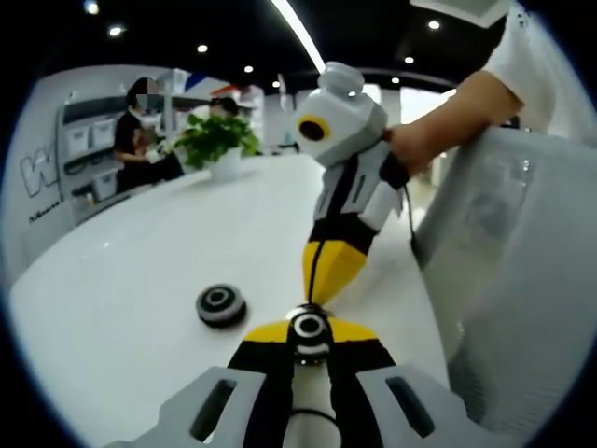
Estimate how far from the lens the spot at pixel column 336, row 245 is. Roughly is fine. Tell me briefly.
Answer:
Its depth is about 14 cm.
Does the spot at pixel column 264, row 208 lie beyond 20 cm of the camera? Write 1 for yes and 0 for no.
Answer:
1
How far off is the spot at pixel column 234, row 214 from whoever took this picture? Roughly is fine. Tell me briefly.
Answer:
The spot at pixel column 234, row 214 sits about 38 cm away.
